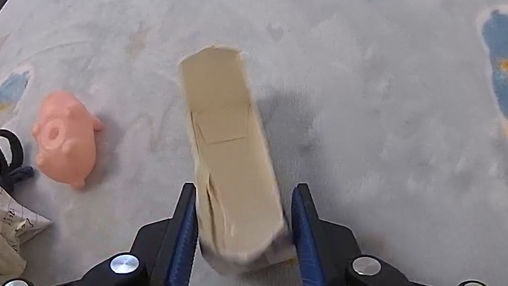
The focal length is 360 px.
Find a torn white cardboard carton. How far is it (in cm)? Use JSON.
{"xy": [232, 147], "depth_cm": 11.0}
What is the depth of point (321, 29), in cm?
18.4
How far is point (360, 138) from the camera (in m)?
0.15
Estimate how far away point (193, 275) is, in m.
0.14
